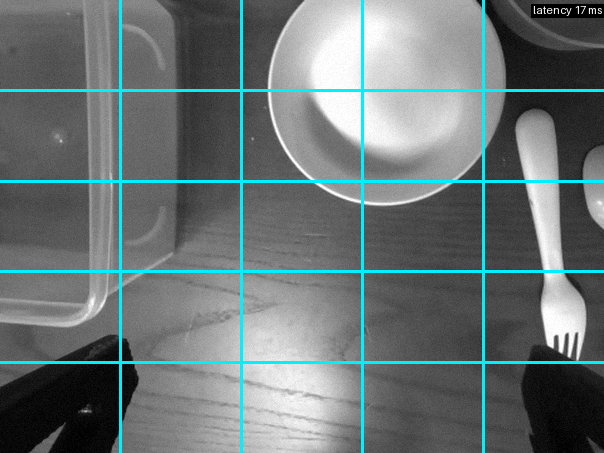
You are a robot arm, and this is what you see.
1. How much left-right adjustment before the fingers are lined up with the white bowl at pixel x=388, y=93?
1.5 in to the right.
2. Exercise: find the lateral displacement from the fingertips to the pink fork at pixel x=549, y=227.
5.4 in to the right.
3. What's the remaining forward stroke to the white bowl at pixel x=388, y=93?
7.4 in.
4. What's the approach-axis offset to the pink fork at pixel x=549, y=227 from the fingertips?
6.0 in.
